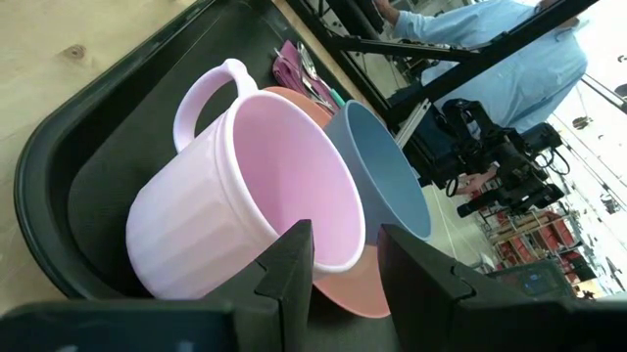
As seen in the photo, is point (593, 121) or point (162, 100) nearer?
point (162, 100)

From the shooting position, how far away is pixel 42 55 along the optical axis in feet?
0.473

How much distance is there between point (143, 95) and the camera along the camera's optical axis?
17.7cm

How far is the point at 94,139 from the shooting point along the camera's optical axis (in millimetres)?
144

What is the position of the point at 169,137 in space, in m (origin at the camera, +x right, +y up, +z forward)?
(-0.083, 0.024, 0.180)

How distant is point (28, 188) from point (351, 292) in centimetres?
20.1

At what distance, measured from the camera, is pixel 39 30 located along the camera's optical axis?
14.7 cm

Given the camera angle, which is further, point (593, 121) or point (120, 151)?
point (593, 121)

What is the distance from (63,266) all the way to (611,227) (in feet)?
12.225

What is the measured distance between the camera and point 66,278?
11.5 cm

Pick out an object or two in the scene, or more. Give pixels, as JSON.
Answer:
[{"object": "light blue shirt", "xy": [534, 73]}]

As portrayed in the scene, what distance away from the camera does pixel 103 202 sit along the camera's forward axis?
0.137 m

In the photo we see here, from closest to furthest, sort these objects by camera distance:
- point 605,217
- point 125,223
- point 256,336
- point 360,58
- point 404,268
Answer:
point 256,336 → point 404,268 → point 125,223 → point 360,58 → point 605,217

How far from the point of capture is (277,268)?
0.070 meters

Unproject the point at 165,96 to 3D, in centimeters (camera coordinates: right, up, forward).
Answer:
(-9.0, 4.9, 18.7)

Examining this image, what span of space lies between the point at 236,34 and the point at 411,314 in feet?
0.913

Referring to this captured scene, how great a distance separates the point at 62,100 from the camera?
143 millimetres

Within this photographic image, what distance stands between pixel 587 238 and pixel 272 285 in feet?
12.104
